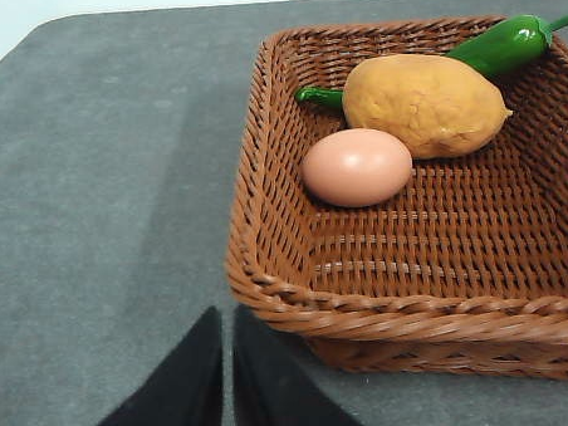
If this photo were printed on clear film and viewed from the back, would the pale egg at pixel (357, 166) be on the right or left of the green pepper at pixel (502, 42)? Right.
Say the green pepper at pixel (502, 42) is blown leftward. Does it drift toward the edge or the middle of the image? The middle.
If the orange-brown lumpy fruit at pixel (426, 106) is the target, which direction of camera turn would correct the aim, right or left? Right.
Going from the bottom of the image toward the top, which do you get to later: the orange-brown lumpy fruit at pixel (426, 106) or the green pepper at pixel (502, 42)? The green pepper.
